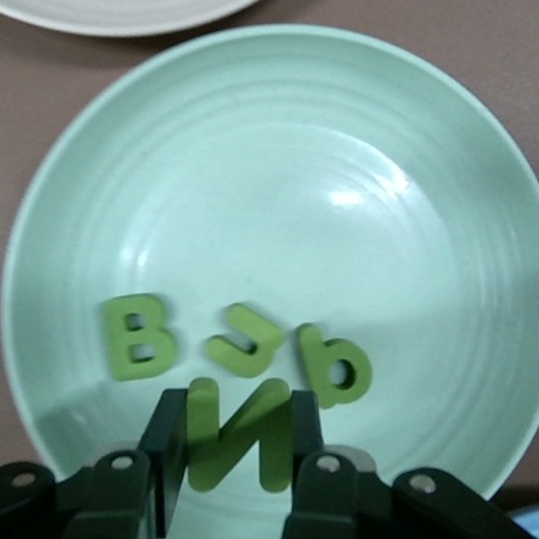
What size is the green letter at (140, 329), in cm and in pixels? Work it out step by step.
Actual span ≈ 3.0 cm
Edge pixels: (136, 295), (146, 376)
Span in the image = √((146 - 136)² + (376 - 295)²) = 82 px
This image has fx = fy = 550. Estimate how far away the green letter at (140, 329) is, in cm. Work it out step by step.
Distance from the camera = focal length · actual span / span in the image = 550 · 3.0 / 82 = 20.1 cm
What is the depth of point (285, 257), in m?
0.211
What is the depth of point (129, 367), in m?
0.199
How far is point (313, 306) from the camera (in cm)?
21.2
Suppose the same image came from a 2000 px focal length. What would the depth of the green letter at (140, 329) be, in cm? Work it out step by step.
Distance from the camera = focal length · actual span / span in the image = 2000 · 3.0 / 82 = 73.2 cm
